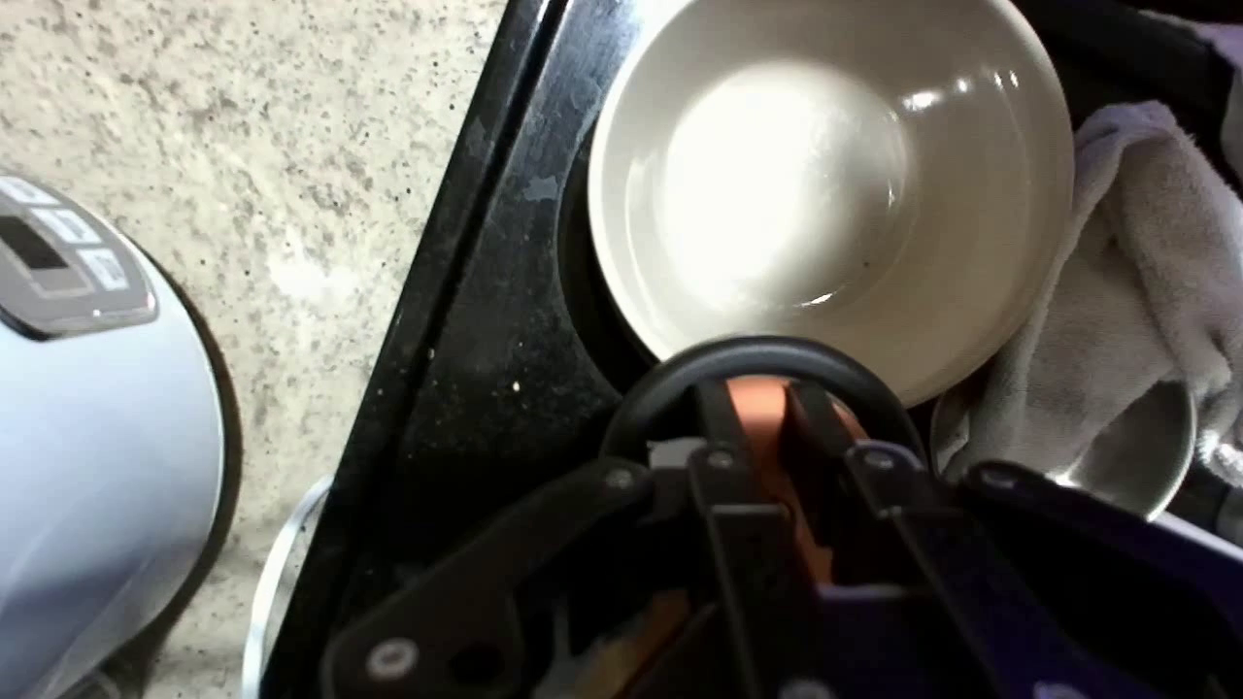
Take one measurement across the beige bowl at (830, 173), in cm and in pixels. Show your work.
Actual size ~ 15.7 cm
Opposite edges: (588, 202), (1068, 202)
Size in the image = 1068 - 588 = 480 px
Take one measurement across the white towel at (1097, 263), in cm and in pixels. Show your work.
Actual size ~ 13.5 cm
Opposite edges: (1089, 444), (1104, 109)
Size in the image = sqrt((1104 - 1089)**2 + (444 - 109)**2) = 335 px
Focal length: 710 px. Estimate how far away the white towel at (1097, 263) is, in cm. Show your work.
Distance = focal length * actual size / size in the image = 710 * 13.5 / 335 = 28.6 cm
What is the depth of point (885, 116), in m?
0.29
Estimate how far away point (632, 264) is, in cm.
25.5
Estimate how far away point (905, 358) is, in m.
0.27
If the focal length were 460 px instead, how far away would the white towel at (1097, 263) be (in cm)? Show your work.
Distance = focal length * actual size / size in the image = 460 * 13.5 / 335 = 18.5 cm
